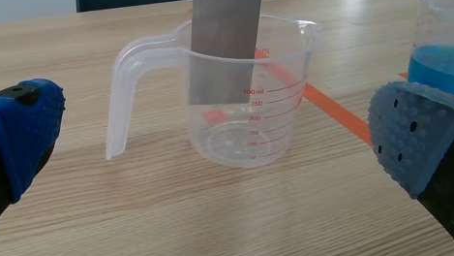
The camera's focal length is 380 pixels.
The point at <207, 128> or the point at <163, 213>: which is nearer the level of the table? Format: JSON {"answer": "point at <163, 213>"}
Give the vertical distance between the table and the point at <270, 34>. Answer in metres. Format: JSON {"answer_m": 0.077}
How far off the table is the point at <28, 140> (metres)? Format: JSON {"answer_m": 0.113}
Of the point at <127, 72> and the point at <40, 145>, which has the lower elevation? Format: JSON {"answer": "point at <127, 72>"}
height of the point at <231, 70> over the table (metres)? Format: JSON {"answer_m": 0.079}
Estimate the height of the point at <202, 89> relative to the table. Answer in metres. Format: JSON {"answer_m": 0.063}
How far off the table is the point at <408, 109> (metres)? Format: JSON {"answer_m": 0.122}
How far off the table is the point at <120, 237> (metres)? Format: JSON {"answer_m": 0.000}
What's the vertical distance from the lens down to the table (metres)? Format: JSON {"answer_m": 0.168}
